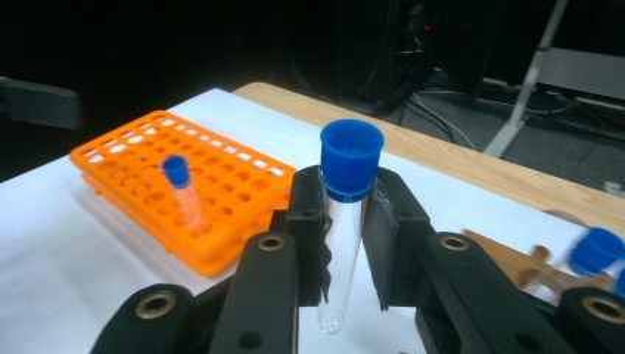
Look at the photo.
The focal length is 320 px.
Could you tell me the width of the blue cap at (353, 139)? about 0.5 in
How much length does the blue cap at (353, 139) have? about 0.8 in
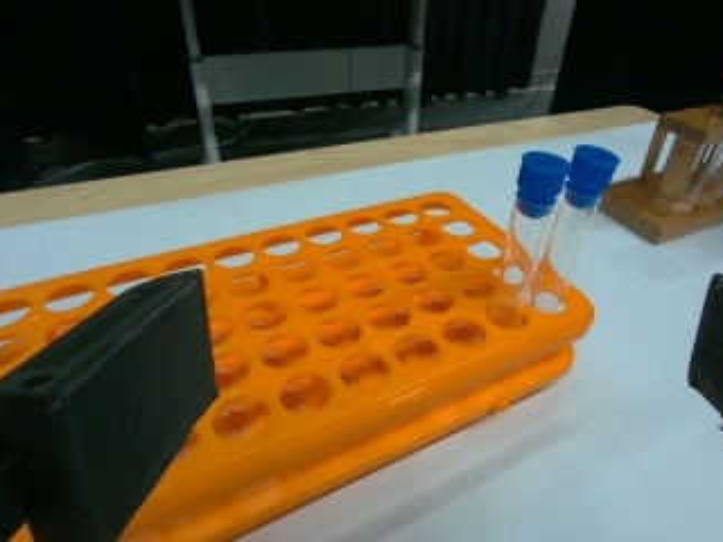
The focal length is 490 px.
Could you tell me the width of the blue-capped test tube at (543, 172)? about 0.6 in
